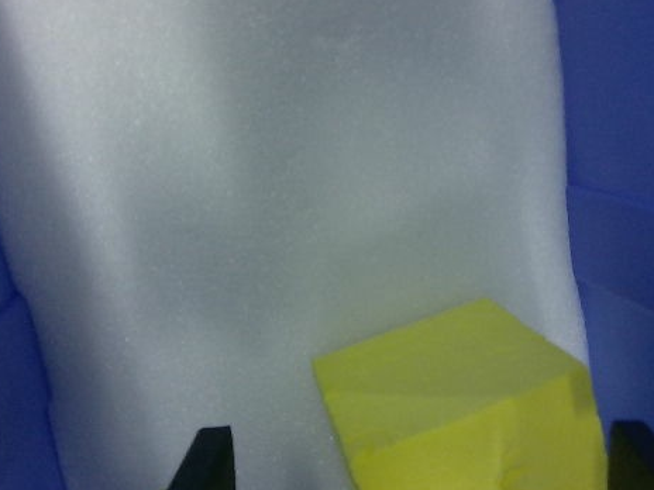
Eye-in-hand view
Figure out whether the yellow block at (477,432) or the point at (238,248) is nearer the camera.
the yellow block at (477,432)
From this vantage point, how far off is the point at (113,185) in cm? A rough figure will do. Say it as you would aloud.
nineteen centimetres
How do the point at (358,473) and the point at (510,249) compare, which is closer to the camera?
the point at (358,473)
Now determine: the point at (386,459) or the point at (372,366), which is farther from the camera?
the point at (372,366)
Along the viewing direction, how far away is the point at (107,230) in cm? A rough figure will do. Say it as you would aloud.
nineteen centimetres
Say how far the point at (372,366) is from the yellow block at (477,432). Answer in cm. A rough figure will do. Say it as you would aloud.
four centimetres
